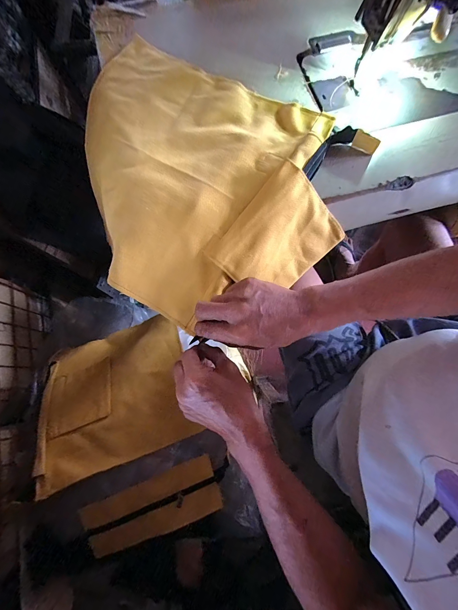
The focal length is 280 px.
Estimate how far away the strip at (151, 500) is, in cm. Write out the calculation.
Edge pixels: (88, 538), (218, 479)
True size ≈ 29.6 cm
Size in pixels = sqrt((218 - 88)^2 + (538 - 479)^2) = 143 px
Depth = focal length * true size / size in pixels = 280 * 29.6 / 143 = 58.0 cm
